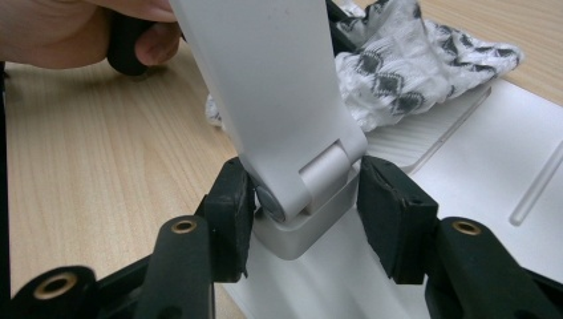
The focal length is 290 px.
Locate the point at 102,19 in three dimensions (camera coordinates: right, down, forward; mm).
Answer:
(-93, -74, 150)

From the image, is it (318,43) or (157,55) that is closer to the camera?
(318,43)

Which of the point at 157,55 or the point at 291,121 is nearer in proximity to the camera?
the point at 291,121

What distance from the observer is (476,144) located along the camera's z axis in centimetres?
12.7

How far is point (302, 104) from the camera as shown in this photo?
0.080m

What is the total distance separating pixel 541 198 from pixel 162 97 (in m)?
0.197

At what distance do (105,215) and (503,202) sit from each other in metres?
0.169

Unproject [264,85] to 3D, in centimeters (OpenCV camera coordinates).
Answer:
(-0.4, -1.8, 6.9)

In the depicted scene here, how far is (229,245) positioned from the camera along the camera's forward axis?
0.226 feet

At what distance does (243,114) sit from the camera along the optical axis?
0.068 metres

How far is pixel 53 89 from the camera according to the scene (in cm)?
19.2

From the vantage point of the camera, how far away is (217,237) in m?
0.069

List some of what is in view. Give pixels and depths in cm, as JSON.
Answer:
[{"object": "hinge", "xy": [312, 190], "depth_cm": 8.5}]

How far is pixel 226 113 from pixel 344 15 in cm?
10.6

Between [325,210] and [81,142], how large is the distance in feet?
0.482

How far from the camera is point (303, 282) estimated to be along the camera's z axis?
0.098 m

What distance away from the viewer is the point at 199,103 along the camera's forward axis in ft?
0.580

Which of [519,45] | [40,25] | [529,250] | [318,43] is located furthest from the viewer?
[519,45]
